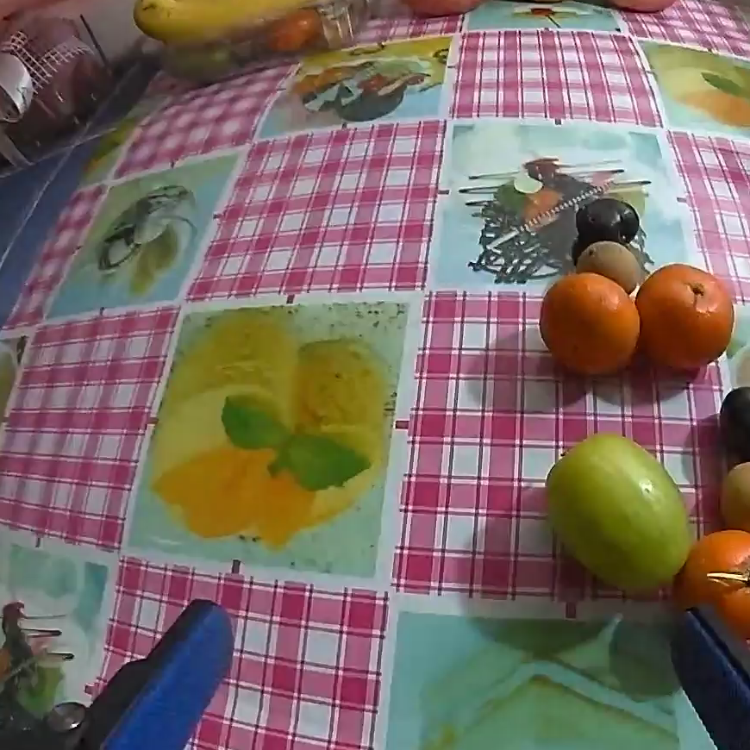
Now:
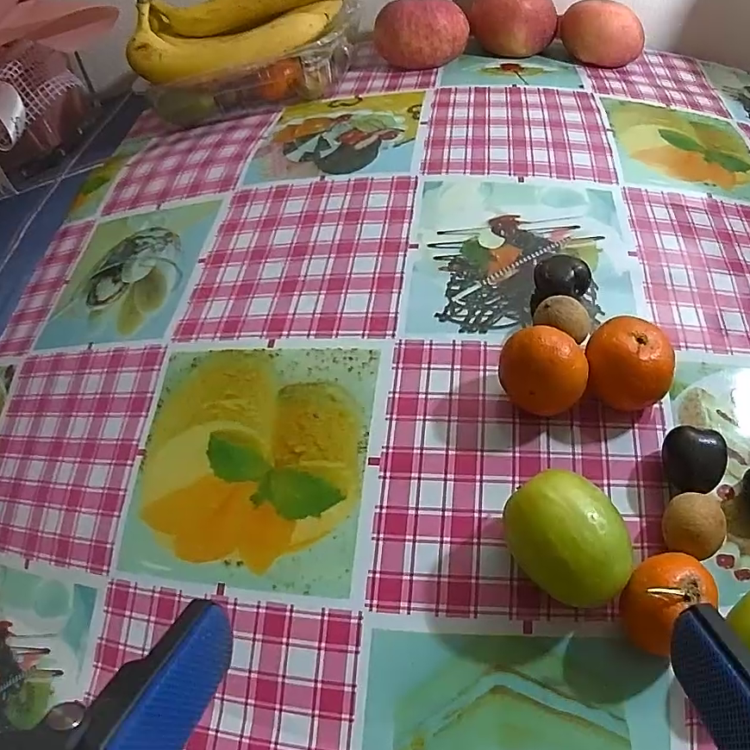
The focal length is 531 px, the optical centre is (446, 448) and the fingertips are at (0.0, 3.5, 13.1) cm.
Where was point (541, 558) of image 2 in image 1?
[587, 534]
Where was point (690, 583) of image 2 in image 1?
out of view
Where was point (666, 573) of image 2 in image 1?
[726, 554]
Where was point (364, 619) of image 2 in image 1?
[390, 600]
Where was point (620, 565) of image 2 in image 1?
[675, 544]
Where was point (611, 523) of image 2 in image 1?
[666, 496]
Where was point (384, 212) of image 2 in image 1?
[411, 158]
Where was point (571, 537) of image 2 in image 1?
[621, 511]
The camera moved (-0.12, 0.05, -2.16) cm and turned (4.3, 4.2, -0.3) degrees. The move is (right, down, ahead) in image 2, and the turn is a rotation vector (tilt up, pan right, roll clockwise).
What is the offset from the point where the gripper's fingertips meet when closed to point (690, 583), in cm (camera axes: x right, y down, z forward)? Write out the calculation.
In image 1: out of view, so can't triangulate
Estimated depth ≈ 16.3 cm
Right of the camera ≈ 8.3 cm
Down from the camera ≈ 4.6 cm
From the fingertips = (right, down, depth) − fingertips = (8.3, 4.6, 16.3) − (0.0, 3.5, 13.1) = (8.3, 1.1, 3.2) cm
If I closed now, would that point be between the fingertips? no
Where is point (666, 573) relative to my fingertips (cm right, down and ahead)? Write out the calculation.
In image 1: (726, 554)
Lens distortion: large, but it mostly cancels out here
Without the rotation = (726, 554) rotated by (-4.3, -4.2, 0.3) degrees = (682, 593)
Shift in y = 593 − 573 = 20 px
Pixels from centre = 593 − 448 = 145 px
Depth = (focal length × move down − pixels from centre × move ahead) / shift = (531 × 0.05 − 145 × (-2.16)) / 20 = (26.55 − (-313.2)) / 20 = 339.75 / 20 = 17.0 cm
Right of the camera ≈ 7.6 cm
Down from the camera ≈ 4.4 cm
From the fingertips = (right, down, depth) − fingertips = (7.6, 4.4, 17.0) − (0.0, 3.5, 13.1) = (7.6, 0.9, 3.9) cm
If I closed now, would that point be between the fingertips? no
